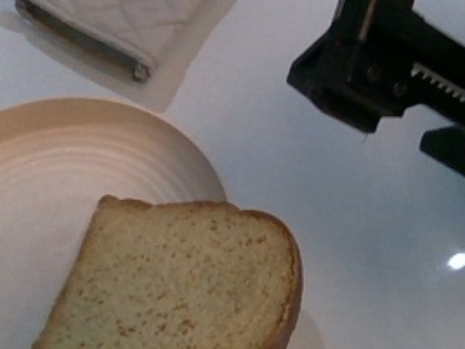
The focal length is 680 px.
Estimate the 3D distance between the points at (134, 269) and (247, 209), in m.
0.08
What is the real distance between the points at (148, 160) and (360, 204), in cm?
15.6
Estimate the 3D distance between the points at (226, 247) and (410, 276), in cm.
14.8
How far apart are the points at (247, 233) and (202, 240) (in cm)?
2.8
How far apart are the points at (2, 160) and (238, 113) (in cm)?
17.9
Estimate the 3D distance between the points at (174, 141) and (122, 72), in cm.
8.9
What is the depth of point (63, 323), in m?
0.39
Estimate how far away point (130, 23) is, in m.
0.54
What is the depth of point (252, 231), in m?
0.39
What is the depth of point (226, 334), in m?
0.35
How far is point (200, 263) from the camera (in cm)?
38.7
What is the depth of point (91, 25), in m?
0.55
